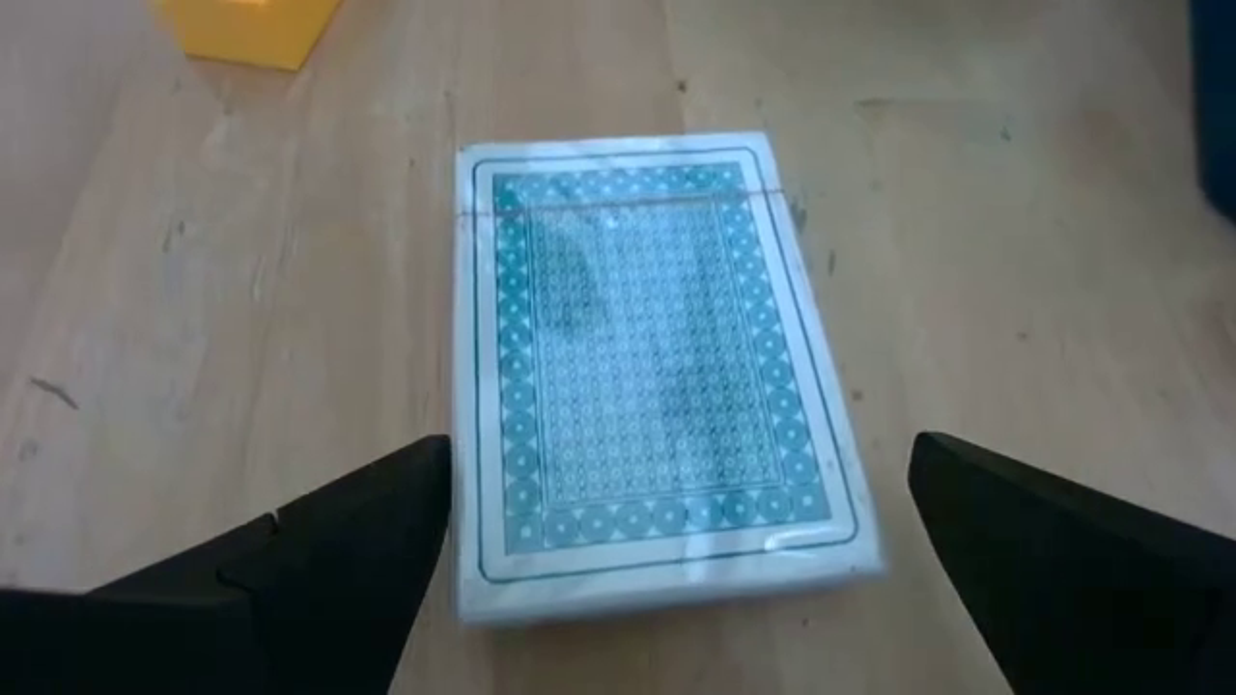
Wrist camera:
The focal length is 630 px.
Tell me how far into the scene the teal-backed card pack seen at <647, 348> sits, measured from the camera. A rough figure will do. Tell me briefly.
About 11 cm from the camera.

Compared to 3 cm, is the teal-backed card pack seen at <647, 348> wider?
Yes.

